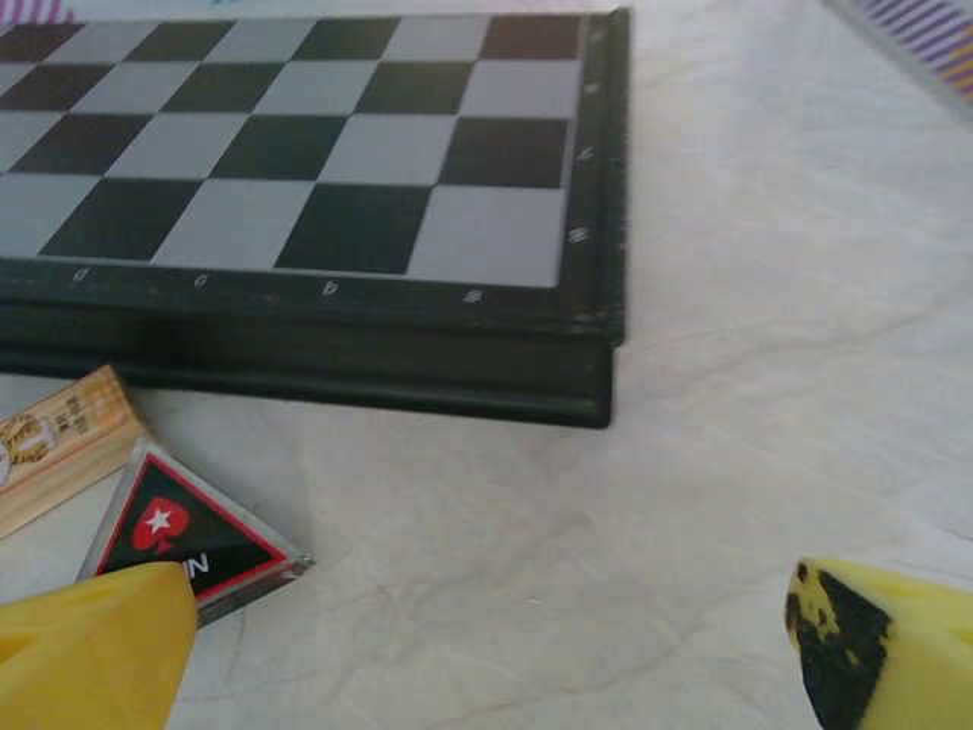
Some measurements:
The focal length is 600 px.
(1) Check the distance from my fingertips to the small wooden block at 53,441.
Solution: 15 cm
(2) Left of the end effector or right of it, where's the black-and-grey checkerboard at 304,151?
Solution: left
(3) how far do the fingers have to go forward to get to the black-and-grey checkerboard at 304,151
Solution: 15 cm
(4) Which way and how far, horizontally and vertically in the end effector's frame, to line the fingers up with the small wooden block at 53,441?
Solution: 13 cm left, 2 cm down
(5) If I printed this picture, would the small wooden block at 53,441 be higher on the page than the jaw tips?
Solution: yes
